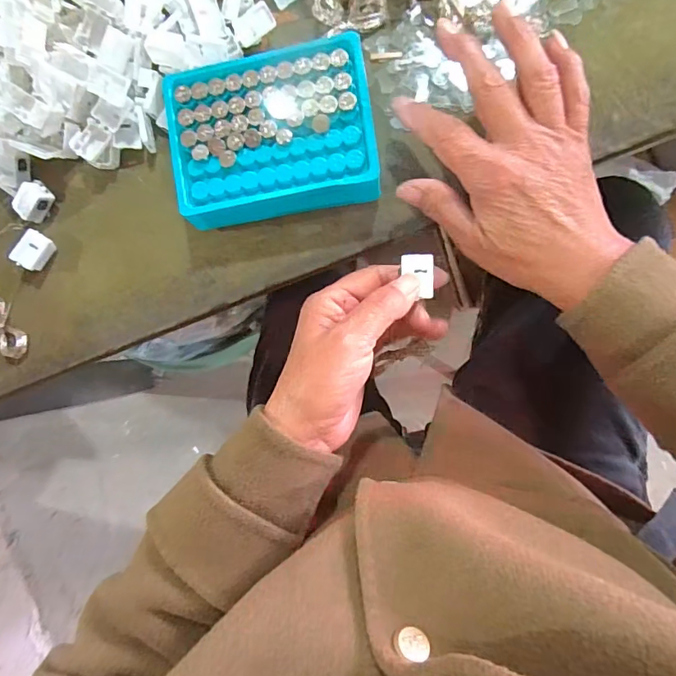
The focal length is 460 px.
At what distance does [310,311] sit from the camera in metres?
0.277

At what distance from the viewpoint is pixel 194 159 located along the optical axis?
0.295 meters

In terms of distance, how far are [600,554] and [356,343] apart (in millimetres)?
169

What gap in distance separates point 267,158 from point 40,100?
160 mm

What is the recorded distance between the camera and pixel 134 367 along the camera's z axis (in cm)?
94.2

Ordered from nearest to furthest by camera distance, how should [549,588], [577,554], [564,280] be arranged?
[549,588] < [577,554] < [564,280]

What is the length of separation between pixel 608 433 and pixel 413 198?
26.2 centimetres

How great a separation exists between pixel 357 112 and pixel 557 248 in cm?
14.7

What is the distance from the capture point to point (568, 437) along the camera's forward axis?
384 mm

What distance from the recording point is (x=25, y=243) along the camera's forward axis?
0.326m

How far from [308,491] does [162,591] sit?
0.097 m

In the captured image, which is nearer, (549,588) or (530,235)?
(549,588)

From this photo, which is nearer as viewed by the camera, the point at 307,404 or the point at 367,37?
the point at 307,404

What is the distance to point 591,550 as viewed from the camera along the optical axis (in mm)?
241

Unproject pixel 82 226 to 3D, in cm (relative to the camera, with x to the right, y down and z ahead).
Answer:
(-19.1, -8.3, 34.0)

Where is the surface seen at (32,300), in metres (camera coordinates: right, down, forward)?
(-0.232, -0.028, 0.345)

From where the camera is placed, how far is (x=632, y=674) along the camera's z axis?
151 millimetres

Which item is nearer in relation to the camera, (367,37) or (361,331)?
(361,331)

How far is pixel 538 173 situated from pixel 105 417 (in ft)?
3.593

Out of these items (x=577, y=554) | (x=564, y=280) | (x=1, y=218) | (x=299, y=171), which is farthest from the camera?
(x=1, y=218)

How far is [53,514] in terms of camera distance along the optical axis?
42.36 inches

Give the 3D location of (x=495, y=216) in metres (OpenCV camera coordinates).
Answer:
(0.090, -0.069, 0.260)

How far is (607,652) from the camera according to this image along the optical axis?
15.6 centimetres
